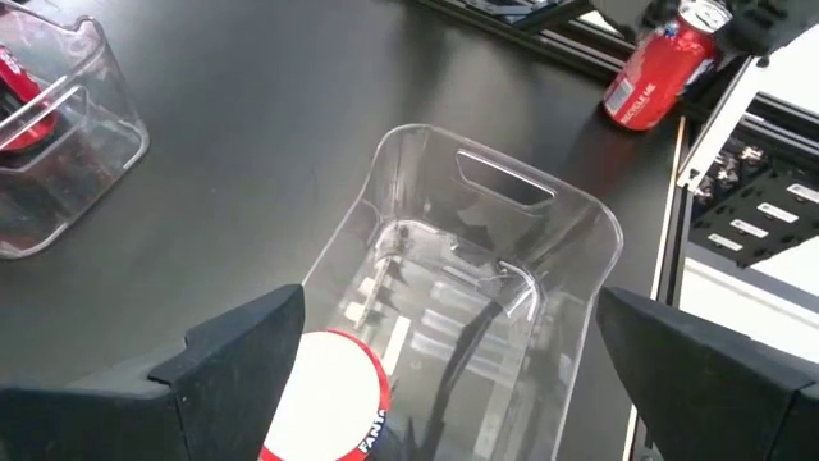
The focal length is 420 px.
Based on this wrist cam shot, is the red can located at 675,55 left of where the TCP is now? no
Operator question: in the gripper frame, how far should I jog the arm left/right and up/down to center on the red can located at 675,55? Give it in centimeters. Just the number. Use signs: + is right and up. (23.0, 8.1)
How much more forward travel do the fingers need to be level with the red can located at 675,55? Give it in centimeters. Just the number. 31.7
